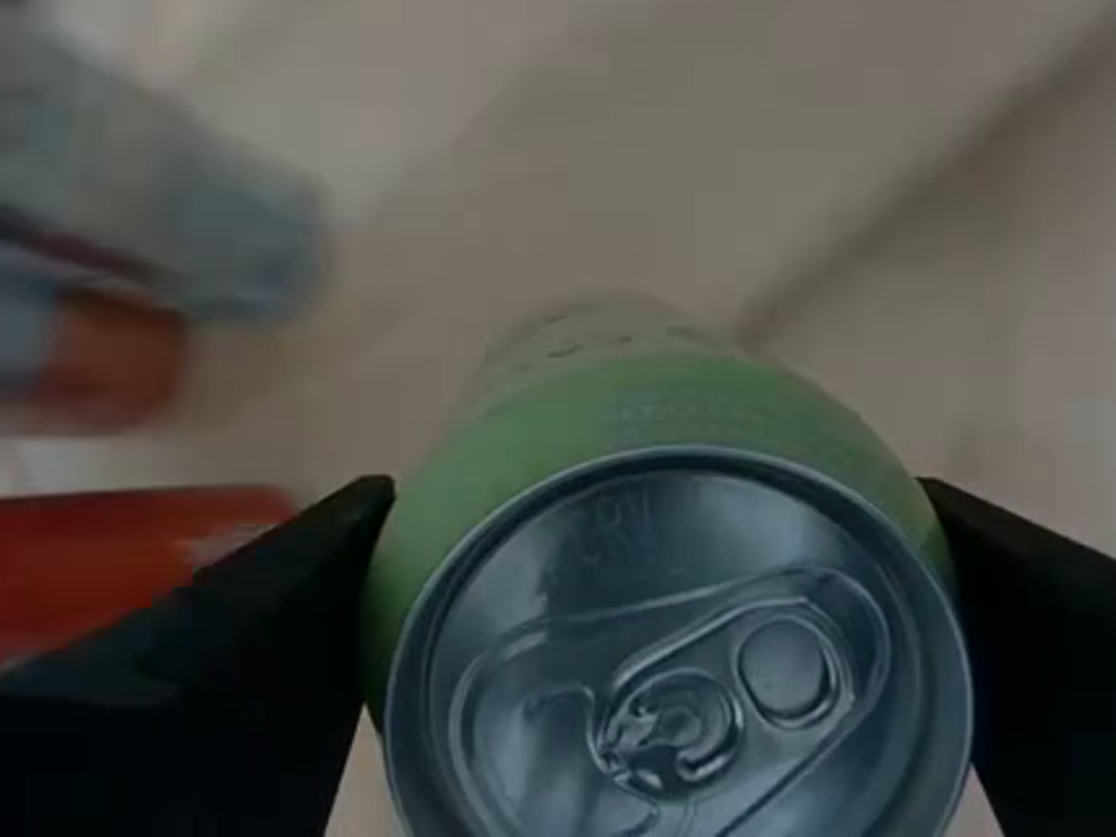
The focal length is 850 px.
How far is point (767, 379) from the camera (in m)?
0.081
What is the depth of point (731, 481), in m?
0.073
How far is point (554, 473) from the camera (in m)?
0.072
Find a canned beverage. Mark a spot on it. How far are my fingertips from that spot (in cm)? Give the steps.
Where the fingertips would meet: at (653, 523), depth ≈ 11.0 cm
Canned beverage: at (668, 663), depth ≈ 7.4 cm
Forward = object depth − fingertip depth = 7.4 − 11.0 = -3.6 cm
Right of the fingertips ≈ -0.2 cm
Down from the fingertips ≈ 0.6 cm
Distance = √(forward² + right² + down²) = √((-3.6)² + (-0.2)² + 0.6²) = 3.7 cm
